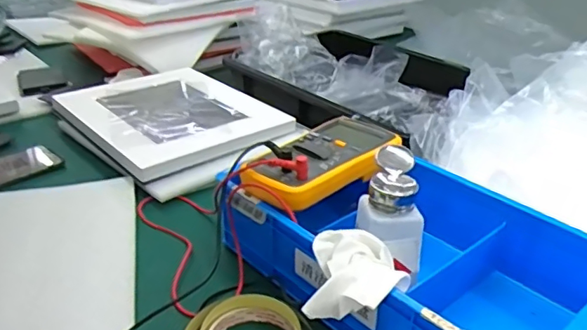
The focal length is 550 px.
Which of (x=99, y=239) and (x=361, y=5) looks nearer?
(x=99, y=239)

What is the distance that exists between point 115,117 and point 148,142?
3.64 inches

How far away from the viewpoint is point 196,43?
3.343 ft

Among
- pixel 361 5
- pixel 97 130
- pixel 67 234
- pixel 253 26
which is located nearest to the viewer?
pixel 67 234

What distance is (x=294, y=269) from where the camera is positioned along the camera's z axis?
0.515 meters

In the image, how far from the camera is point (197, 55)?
1.019m

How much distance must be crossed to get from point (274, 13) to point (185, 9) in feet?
0.595

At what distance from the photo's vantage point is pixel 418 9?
1373 mm

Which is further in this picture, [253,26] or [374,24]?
[374,24]

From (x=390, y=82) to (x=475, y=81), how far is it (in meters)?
0.149

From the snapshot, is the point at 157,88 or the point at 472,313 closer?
the point at 472,313

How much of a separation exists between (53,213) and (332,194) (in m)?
0.293

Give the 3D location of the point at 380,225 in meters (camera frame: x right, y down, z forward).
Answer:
(0.074, 0.051, 0.464)

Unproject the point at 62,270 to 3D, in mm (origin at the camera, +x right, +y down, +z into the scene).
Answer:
(-223, 102, 529)

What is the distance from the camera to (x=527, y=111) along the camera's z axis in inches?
29.07

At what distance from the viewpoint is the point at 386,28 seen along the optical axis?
131.6cm

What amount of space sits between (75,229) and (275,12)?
62.1 cm

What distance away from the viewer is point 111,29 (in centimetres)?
98.4

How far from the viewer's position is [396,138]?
1.968ft

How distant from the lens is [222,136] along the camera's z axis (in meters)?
0.759

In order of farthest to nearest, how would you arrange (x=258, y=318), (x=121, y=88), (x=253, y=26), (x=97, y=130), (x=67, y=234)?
1. (x=253, y=26)
2. (x=121, y=88)
3. (x=97, y=130)
4. (x=67, y=234)
5. (x=258, y=318)

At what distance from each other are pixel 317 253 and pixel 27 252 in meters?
0.281

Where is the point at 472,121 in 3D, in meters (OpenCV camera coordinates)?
(0.241, -0.058, 0.739)
